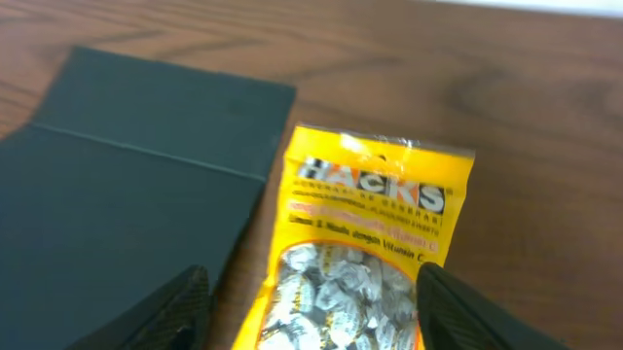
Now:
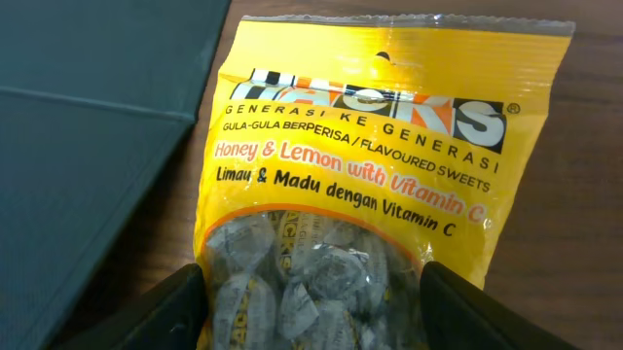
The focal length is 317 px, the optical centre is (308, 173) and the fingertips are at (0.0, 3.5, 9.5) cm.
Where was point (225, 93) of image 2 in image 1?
[291, 171]
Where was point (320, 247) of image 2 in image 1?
[344, 263]
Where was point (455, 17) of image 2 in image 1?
[419, 143]
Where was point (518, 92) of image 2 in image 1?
[451, 184]
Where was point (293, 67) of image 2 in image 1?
[329, 157]
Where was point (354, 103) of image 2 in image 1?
[366, 185]
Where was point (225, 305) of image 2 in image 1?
[290, 291]
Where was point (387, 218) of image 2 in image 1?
[386, 249]
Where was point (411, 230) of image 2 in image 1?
[398, 256]
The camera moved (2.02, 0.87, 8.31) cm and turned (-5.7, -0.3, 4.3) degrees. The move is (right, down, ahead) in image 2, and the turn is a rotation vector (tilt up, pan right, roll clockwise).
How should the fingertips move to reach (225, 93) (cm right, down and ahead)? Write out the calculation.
Same point in image 1: (291, 171)
Lens distortion: small
Without the rotation = (291, 171) rotated by (5.7, 0.3, -4.3) degrees = (291, 141)
Parallax in x = 291 - 225 = 66 px
Pixels from centre = 291 - 308 = -17 px
Depth = (focal length * move right - pixels from centre * move ahead) / parallax = (317 * 2.02 - (-17) * 8.31) / 66 = (640.34 - (-141.27)) / 66 = 781.61 / 66 = 11.8 cm
Right of the camera = (x - centre x) * depth / focal length = (225 - 308) * 11.8 / 317 = -3.1 cm
Down from the camera = (y - centre y) * depth / focal length = (93 - 173) * 11.8 / 317 = -3.0 cm
Offset = (right, down, depth) - fingertips = (-3.1, -3.0, 11.8) - (0.0, 3.5, 9.5) = (-3.1, -6.5, 2.3) cm
Is that point where the fingertips would close? no
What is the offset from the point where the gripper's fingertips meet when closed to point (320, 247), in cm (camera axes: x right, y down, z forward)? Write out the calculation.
Same point in image 1: (344, 263)
Lens distortion: small
Without the rotation = (344, 263) rotated by (5.7, 0.3, -4.3) degrees = (350, 227)
Parallax in x = 350 - 320 = 30 px
Pixels from centre = 350 - 308 = 42 px
Depth = (focal length * move right - pixels from centre * move ahead) / parallax = (317 * 2.02 - 42 * 8.31) / 30 = (640.34 - 349.02) / 30 = 291.32 / 30 = 9.7 cm
Right of the camera = (x - centre x) * depth / focal length = (320 - 308) * 9.7 / 317 = 0.4 cm
Down from the camera = (y - centre y) * depth / focal length = (247 - 173) * 9.7 / 317 = 2.3 cm
Offset = (right, down, depth) - fingertips = (0.4, 2.3, 9.7) - (0.0, 3.5, 9.5) = (0.4, -1.2, 0.2) cm
Is that point where the fingertips would close? maybe
